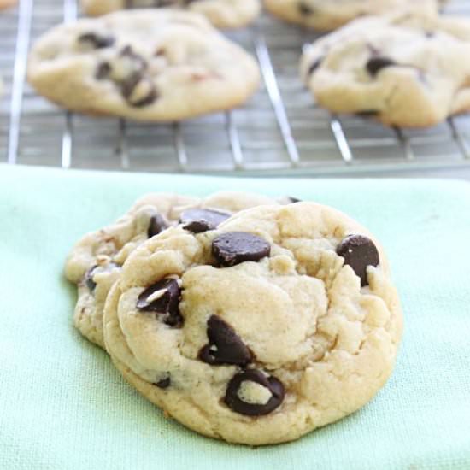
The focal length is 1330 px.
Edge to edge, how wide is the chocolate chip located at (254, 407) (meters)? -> ~0.013 m
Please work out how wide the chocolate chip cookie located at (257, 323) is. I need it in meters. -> ~0.067 m
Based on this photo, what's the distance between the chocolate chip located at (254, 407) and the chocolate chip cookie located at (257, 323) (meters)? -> ~0.019 m
